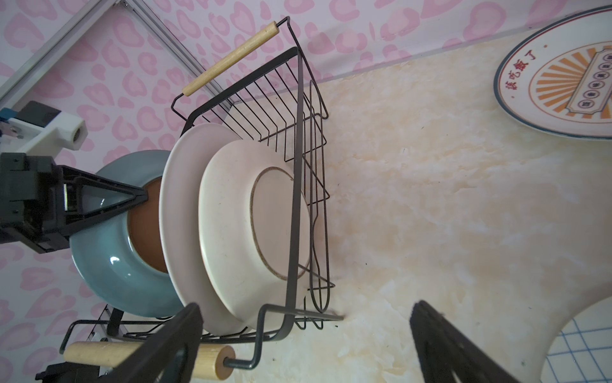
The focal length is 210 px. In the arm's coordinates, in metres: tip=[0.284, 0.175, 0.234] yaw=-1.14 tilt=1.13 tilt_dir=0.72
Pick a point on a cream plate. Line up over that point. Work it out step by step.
Cream plate: at (247, 180)
Going straight down, the gripper lands at: (398, 333)
Offset right in the picture: about -0.090 m
Offset up in the picture: about 0.128 m
Picture right, in the arm's axes = (cos(yaw), sin(yaw)) = (cos(-1.14), sin(-1.14)) = (0.418, -0.909)
Picture up, in the arm's axes = (-sin(yaw), cos(yaw)) = (0.909, 0.418)
Move = offset right * picture right + offset up * picture up = -0.090 * (0.418, -0.909) + 0.128 * (0.909, 0.418) = (0.079, 0.135) m
Goal = tip + move = (0.284, 0.175) + (0.079, 0.135) = (0.363, 0.310) m
Distance to move = sqrt(0.079^2 + 0.135^2) = 0.156 m
Lined up already (within 0.02 m)? 0.156 >= 0.02, so no
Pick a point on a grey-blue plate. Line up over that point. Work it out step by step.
Grey-blue plate: at (137, 289)
Going straight down, the gripper lands at: (398, 333)
Offset right in the picture: about -0.237 m
Offset up in the picture: about 0.040 m
Picture right, in the arm's axes = (cos(yaw), sin(yaw)) = (cos(-1.14), sin(-1.14)) = (0.418, -0.909)
Picture up, in the arm's axes = (-sin(yaw), cos(yaw)) = (0.909, 0.418)
Move = offset right * picture right + offset up * picture up = -0.237 * (0.418, -0.909) + 0.040 * (0.909, 0.418) = (-0.063, 0.232) m
Goal = tip + move = (0.284, 0.175) + (-0.063, 0.232) = (0.221, 0.407) m
Distance to move = sqrt((-0.063)^2 + 0.232^2) = 0.240 m
Lined up already (within 0.02 m)? 0.240 >= 0.02, so no
